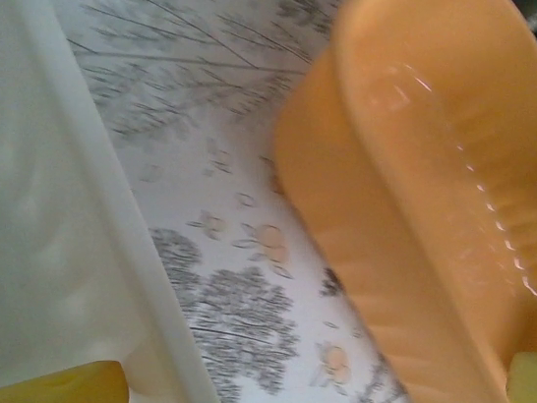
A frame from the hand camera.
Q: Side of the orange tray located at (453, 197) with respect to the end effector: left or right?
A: Right
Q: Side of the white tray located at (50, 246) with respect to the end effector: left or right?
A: Left
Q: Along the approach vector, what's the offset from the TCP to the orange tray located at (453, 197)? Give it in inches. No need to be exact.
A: 6 inches
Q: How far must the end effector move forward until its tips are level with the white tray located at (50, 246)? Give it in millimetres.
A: 30 millimetres
